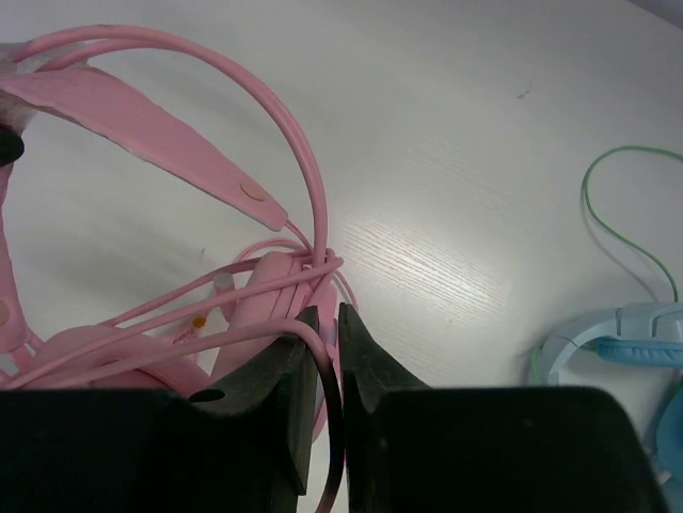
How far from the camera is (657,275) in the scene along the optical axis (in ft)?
1.46

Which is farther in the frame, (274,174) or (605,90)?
(605,90)

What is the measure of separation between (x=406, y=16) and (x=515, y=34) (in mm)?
129

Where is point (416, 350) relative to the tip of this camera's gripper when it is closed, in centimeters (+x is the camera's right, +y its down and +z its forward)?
(7.5, 6.7, 25.3)

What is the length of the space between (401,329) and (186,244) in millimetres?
219

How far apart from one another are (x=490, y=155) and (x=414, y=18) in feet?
0.57

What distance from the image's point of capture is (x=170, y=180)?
403mm

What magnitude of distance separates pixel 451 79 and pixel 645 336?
0.31 meters

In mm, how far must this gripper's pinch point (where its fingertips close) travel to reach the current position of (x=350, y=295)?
252

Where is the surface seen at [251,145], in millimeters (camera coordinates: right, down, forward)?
(-91, -113, 417)

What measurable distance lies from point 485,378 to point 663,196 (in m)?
0.29

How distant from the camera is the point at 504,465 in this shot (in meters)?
0.03

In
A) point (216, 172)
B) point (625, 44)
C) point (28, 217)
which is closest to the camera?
point (216, 172)

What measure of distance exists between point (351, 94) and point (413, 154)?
0.09 meters

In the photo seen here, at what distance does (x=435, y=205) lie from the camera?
42.9 cm

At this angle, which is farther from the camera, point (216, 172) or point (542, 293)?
point (542, 293)

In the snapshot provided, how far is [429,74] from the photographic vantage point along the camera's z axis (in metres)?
0.45

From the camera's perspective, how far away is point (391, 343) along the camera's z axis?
15.75 inches

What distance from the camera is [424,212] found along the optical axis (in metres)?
0.43

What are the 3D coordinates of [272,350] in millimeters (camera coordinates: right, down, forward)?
(-17, 22, 101)

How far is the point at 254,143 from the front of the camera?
41.8 centimetres

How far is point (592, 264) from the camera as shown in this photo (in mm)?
438

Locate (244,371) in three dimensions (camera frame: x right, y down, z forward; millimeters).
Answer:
(-21, 23, 88)

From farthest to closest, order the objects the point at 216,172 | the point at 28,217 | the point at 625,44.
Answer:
the point at 625,44, the point at 28,217, the point at 216,172

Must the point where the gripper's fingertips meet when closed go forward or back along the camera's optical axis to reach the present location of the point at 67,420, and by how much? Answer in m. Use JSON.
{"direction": "back", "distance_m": 0.117}

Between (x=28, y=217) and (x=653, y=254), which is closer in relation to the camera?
(x=28, y=217)

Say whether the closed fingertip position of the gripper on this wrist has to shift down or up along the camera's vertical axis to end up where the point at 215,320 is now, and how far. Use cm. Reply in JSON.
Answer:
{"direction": "down", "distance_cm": 3.6}
